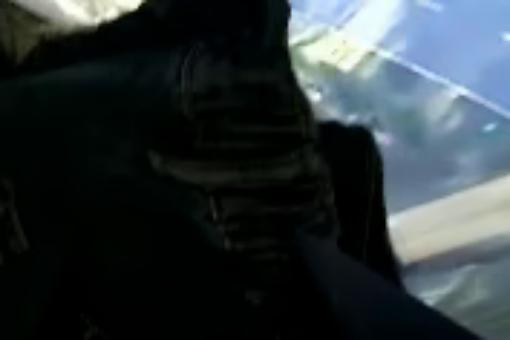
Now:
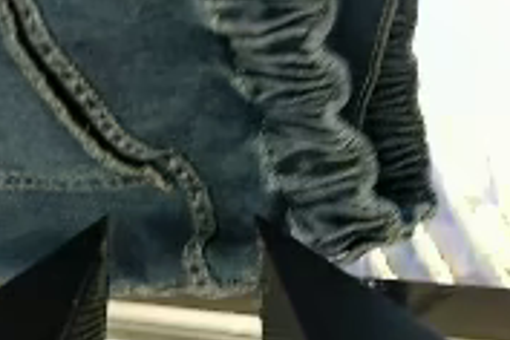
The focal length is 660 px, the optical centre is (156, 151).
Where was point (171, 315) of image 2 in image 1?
out of view
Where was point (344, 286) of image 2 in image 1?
on the gripper
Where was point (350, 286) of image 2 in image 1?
on the gripper
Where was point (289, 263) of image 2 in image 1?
on the gripper
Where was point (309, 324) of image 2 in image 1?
on the gripper
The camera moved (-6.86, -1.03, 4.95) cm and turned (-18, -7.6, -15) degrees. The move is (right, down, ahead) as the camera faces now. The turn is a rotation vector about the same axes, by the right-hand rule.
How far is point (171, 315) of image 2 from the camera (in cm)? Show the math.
Same point in image 1: out of view, so can't triangulate
Depth ~ 38.3 cm
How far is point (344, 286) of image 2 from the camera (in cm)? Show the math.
Same point in image 1: it moves with the camera, so can't triangulate
Depth ~ 12.5 cm
